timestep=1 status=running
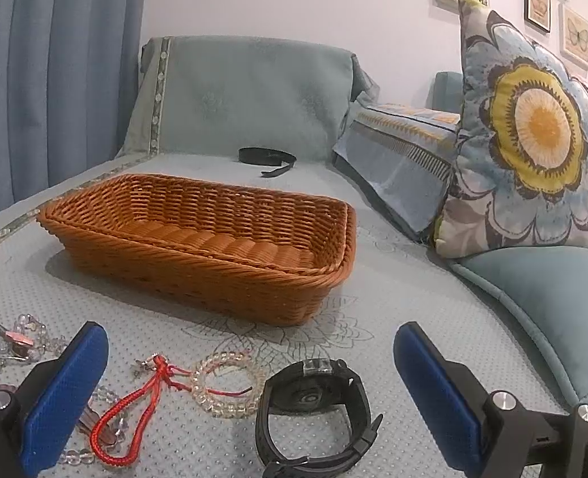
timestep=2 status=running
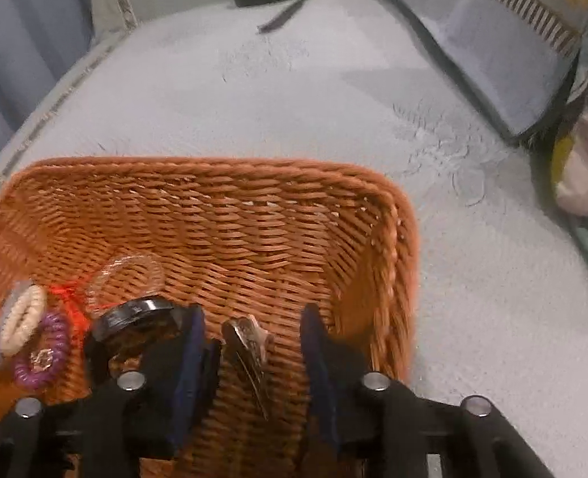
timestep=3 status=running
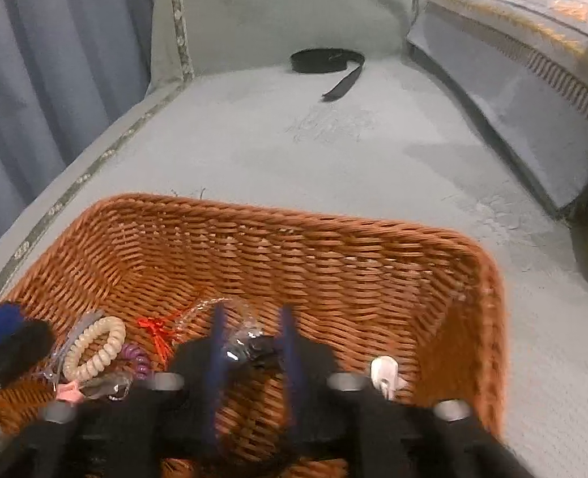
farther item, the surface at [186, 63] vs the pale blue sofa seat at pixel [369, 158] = the surface at [186, 63]
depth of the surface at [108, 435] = 2.2 inches
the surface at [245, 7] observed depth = 31.4 inches
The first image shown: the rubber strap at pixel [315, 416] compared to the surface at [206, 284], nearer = the rubber strap at pixel [315, 416]
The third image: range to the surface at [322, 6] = 30.6 inches
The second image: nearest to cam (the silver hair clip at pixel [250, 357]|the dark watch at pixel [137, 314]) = the dark watch
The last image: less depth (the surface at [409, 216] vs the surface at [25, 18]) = the surface at [409, 216]
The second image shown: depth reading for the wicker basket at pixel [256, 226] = 7.6 inches
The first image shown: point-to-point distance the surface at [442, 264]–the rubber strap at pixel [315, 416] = 13.6 inches
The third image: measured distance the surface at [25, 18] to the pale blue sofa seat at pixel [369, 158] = 28.3 inches
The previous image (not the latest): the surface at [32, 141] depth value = 15.9 inches
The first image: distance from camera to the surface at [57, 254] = 12.8 inches
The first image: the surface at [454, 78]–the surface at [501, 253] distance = 44.6 inches
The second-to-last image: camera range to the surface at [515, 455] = 2.1 inches
